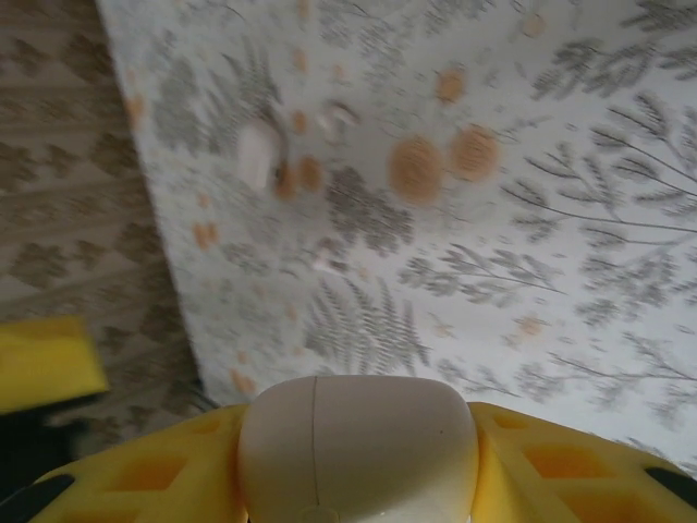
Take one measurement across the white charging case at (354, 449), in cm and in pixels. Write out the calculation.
Real size ~ 4.3 cm
Edges: (239, 449), (477, 449)
Size in pixels = 477 - 239 = 238 px
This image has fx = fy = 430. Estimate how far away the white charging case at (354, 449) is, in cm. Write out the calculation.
Distance = focal length * real size / size in pixels = 430 * 4.3 / 238 = 7.8 cm
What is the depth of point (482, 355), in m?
0.259
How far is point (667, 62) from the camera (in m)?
0.158
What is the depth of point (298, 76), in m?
0.314
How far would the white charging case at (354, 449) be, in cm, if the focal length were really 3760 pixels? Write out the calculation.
Distance = focal length * real size / size in pixels = 3760 * 4.3 / 238 = 67.9 cm
